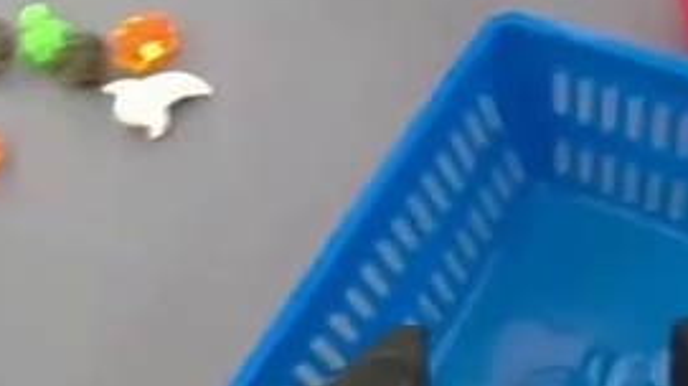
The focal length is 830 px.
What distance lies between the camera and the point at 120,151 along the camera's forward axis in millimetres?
315

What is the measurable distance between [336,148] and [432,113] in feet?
0.276

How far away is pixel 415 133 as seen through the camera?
0.659 feet

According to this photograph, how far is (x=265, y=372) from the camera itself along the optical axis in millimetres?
179

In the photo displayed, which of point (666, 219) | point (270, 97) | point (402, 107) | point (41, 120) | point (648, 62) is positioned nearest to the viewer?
point (648, 62)

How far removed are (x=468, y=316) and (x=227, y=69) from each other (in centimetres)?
14.6

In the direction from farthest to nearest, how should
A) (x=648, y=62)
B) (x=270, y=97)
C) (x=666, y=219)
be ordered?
(x=270, y=97)
(x=666, y=219)
(x=648, y=62)

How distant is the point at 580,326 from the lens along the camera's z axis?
0.712 ft

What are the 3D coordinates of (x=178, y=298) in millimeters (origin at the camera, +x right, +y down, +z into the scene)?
(-51, 34, 270)

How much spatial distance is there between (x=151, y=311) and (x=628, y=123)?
0.158 m

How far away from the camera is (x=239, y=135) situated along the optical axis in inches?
11.85

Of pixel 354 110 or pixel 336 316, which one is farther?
pixel 354 110

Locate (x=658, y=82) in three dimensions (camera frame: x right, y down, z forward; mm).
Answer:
(76, -27, 192)

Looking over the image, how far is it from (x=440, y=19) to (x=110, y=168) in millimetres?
131

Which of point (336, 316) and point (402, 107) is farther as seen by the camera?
point (402, 107)

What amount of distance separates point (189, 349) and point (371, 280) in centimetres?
8.3

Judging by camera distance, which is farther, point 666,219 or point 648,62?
point 666,219

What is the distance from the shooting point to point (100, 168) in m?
0.314

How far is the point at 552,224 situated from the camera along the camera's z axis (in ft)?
0.779

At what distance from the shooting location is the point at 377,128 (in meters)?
0.284

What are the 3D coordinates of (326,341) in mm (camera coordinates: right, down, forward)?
(-4, 34, 192)

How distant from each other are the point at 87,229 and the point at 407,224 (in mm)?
139

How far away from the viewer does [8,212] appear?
31.6cm
